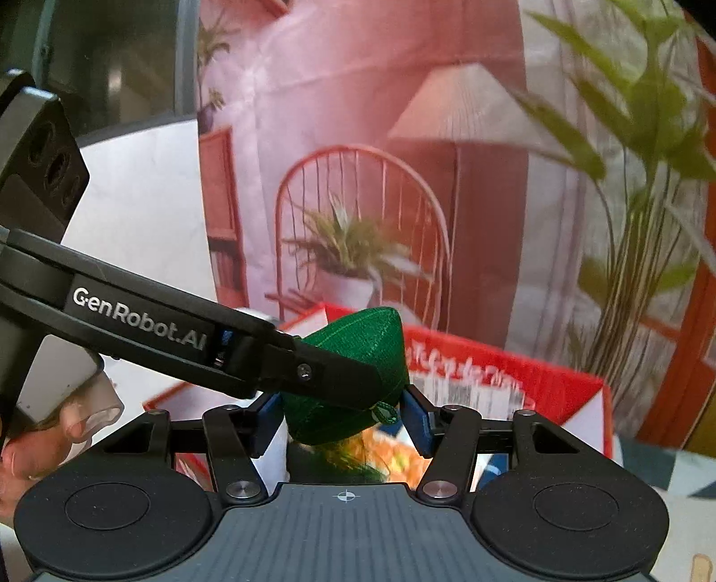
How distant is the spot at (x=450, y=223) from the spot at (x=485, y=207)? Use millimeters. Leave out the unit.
66
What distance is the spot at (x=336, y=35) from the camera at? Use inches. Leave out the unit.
18.2
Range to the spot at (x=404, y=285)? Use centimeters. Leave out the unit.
59.4
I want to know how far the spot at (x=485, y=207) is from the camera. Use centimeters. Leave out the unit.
45.0
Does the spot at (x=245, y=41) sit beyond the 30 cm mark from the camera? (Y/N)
Y
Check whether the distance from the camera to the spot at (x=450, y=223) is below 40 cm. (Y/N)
N
